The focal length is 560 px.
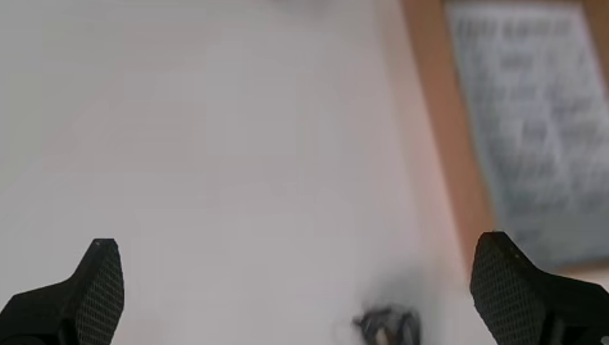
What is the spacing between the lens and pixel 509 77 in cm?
46.4

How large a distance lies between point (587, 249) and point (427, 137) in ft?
0.50

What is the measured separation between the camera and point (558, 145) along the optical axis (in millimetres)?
457

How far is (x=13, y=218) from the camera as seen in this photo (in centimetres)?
30.2

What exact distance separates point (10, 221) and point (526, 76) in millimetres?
393

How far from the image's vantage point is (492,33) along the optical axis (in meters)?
0.47

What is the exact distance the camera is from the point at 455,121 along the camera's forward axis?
0.39 meters

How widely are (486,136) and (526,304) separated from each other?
0.34 m

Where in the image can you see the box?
(428, 63)

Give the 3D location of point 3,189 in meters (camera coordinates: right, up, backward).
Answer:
(-0.171, -0.009, -0.304)

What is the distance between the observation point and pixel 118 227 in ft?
1.05

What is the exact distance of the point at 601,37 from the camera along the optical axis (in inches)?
19.81

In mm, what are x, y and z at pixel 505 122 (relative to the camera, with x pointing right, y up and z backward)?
(154, 38, -449)

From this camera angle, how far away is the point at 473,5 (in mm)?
479
